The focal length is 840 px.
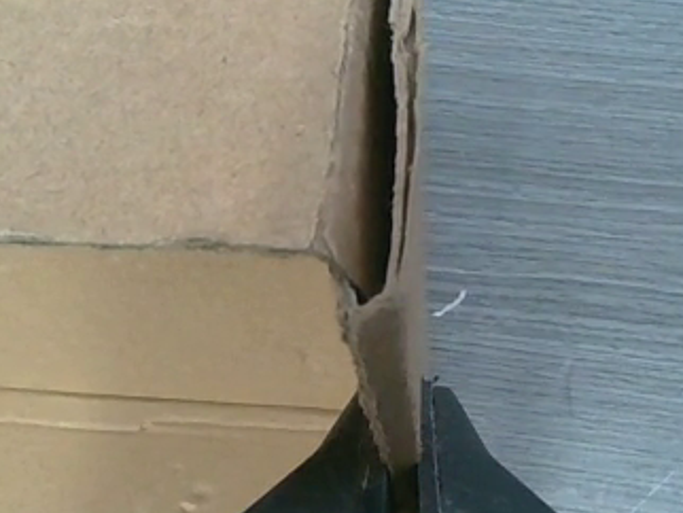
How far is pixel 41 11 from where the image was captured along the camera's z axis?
9.3cm

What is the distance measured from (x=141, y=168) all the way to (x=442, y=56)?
0.659 ft

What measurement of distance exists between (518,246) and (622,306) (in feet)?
0.119

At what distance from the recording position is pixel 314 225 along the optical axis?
0.078 m

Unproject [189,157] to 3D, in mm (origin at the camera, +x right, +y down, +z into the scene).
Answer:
(-14, -9, 82)

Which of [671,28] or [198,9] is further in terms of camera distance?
[671,28]

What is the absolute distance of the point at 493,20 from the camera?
0.268 metres

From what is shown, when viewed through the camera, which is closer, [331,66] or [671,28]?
[331,66]

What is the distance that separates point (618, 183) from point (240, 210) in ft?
0.655

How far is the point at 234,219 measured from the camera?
0.078 meters

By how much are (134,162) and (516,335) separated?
0.609ft

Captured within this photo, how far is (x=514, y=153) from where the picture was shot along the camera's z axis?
26.0 cm

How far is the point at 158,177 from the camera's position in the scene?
8.2 centimetres

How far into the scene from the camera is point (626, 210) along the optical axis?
0.252 metres

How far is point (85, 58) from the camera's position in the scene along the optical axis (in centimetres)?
9.0

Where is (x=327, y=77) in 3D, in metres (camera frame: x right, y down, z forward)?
(-0.001, -0.018, 0.085)

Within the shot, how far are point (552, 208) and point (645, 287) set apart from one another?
0.122 ft

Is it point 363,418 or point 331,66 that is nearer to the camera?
point 331,66

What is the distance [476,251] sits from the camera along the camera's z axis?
0.841ft

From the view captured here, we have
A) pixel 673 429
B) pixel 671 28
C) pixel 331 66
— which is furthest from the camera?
pixel 671 28

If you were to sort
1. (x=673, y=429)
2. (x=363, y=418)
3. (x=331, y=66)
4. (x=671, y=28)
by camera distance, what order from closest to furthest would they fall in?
(x=331, y=66) → (x=363, y=418) → (x=673, y=429) → (x=671, y=28)

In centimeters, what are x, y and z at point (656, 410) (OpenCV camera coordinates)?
(9.4, 4.6, 24.0)

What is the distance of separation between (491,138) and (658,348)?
8.3cm
